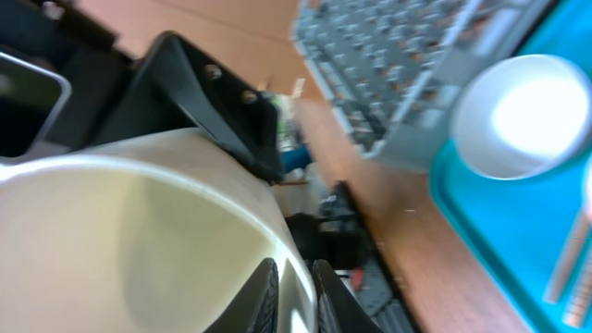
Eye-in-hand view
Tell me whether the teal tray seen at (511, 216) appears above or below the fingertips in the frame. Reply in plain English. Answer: The teal tray seen at (511, 216) appears above the fingertips in the frame.
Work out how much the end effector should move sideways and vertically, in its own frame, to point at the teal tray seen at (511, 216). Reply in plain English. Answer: Shift 229 millimeters to the right and 109 millimeters down.
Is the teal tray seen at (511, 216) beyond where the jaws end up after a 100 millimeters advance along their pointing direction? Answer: yep
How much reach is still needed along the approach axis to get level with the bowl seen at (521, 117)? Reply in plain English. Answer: Close to 234 millimeters.
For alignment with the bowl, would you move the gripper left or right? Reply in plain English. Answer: That's right.
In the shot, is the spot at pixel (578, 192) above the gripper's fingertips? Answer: Yep.
